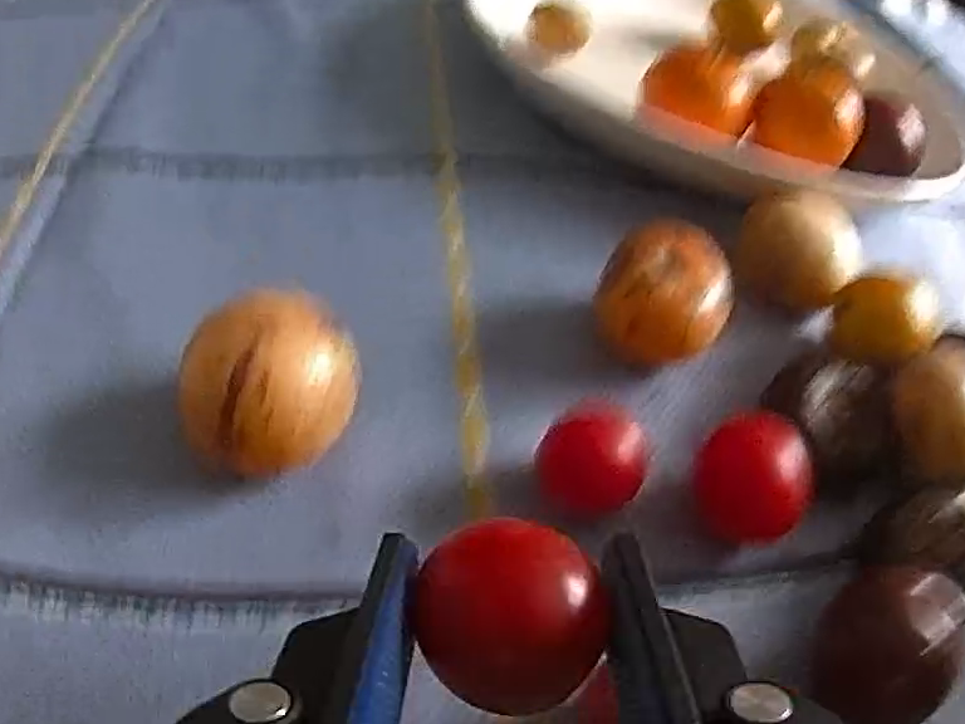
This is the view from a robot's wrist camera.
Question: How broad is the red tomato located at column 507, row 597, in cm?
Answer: 2.8

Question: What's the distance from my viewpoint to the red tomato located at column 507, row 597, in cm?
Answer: 10.7

